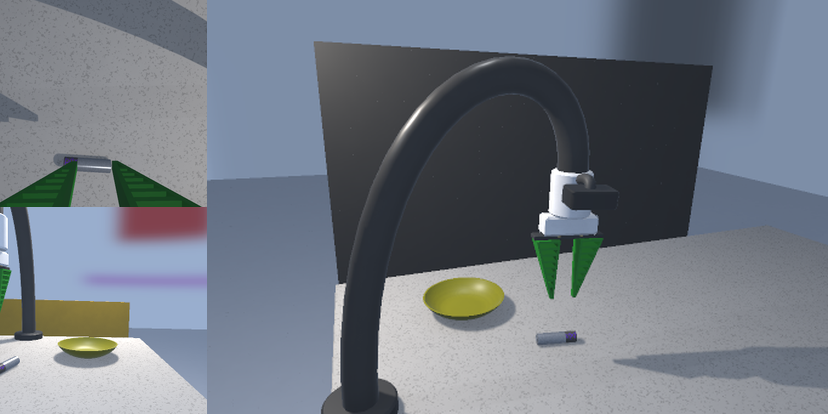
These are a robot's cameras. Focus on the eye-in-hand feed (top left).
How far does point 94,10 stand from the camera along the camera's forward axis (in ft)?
0.831

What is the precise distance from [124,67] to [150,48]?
0.046m

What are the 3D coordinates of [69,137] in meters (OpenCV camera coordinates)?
(-0.049, 0.049, 0.254)

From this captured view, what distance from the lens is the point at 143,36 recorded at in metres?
0.260

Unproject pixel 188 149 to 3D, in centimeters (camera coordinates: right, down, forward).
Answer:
(12.6, 6.8, 26.8)

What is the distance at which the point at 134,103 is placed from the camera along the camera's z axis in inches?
10.25

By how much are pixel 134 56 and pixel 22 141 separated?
201mm

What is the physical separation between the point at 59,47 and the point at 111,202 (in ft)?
0.776

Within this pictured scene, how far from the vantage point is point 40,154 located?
25.1 cm

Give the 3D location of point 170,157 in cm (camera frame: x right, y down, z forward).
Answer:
(9.8, 7.9, 26.6)

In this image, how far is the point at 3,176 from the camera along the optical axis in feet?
0.812

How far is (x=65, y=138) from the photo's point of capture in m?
0.254

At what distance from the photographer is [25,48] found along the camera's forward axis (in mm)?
247

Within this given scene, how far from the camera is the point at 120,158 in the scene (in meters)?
0.260

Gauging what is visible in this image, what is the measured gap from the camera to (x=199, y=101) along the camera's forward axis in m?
0.268
